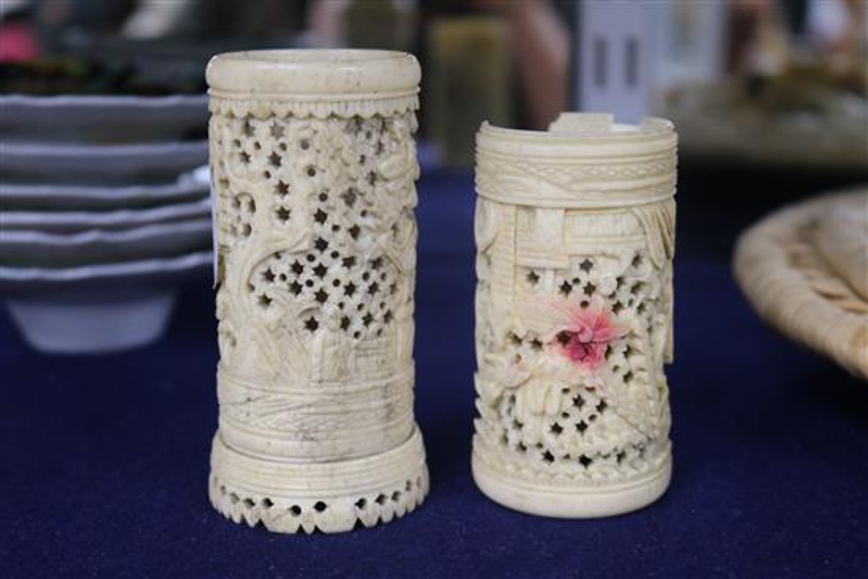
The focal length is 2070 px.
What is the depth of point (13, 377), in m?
0.68
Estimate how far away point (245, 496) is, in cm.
54.2
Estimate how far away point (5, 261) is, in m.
0.65
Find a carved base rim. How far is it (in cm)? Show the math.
Position in the image: (311, 507)
Opposite edges: (209, 494), (426, 486)
Apparent span = sqrt((426 - 209)^2 + (494 - 486)^2) = 217 px
True span ≈ 5.7 cm
Distance = focal length * true span / apparent span = 2070 * 5.7 / 217 = 54.4 cm
